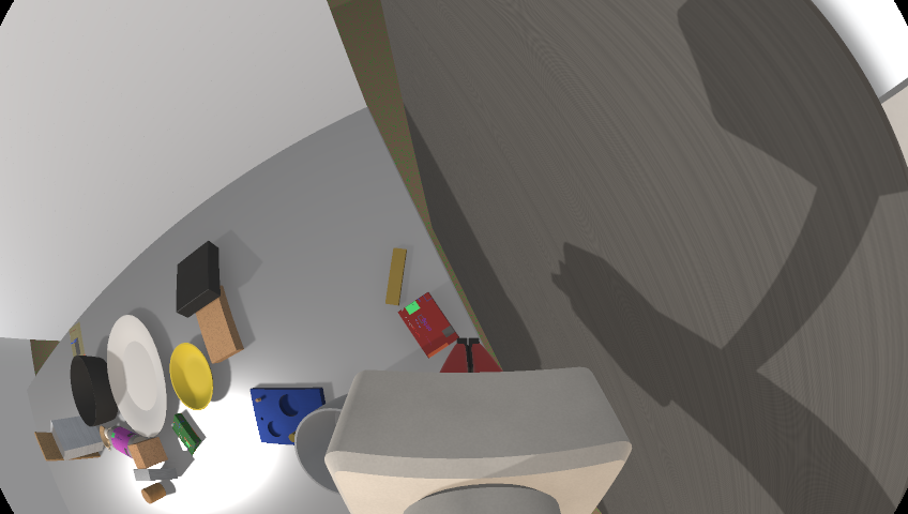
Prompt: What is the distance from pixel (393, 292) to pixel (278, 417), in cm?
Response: around 25 centimetres

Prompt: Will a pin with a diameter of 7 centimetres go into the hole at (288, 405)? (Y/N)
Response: N

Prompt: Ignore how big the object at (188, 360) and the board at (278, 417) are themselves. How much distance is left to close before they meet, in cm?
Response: around 7 centimetres

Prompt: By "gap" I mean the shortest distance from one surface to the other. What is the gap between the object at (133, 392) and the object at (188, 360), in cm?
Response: around 2 centimetres

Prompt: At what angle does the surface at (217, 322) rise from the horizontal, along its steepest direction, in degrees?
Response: around 0°

